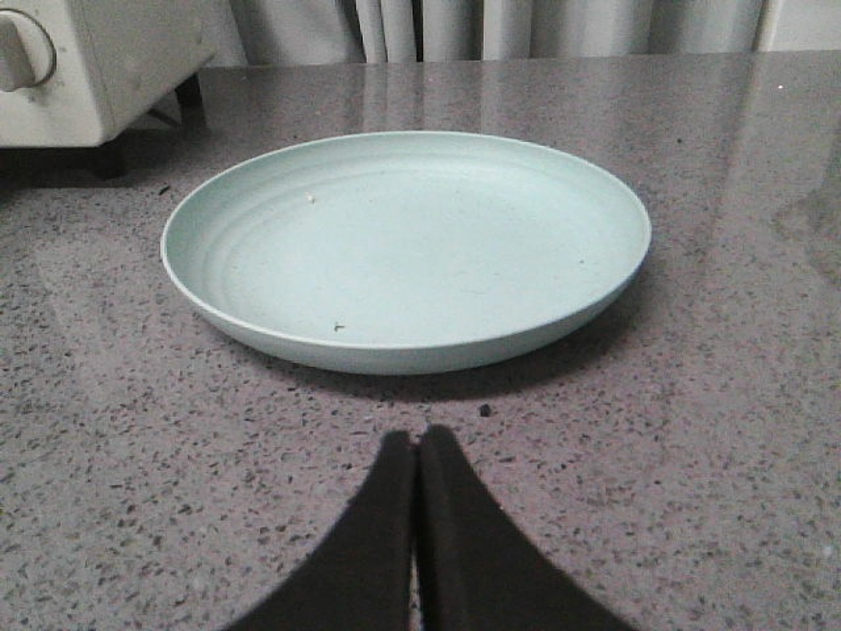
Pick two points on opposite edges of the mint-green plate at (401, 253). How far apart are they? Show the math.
Real size ≈ 18.3 cm
Edges: (162, 253), (644, 253)
Size in pixels = 644 - 162 = 482 px
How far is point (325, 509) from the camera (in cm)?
17.8
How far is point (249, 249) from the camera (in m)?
0.294
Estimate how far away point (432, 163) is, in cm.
35.8
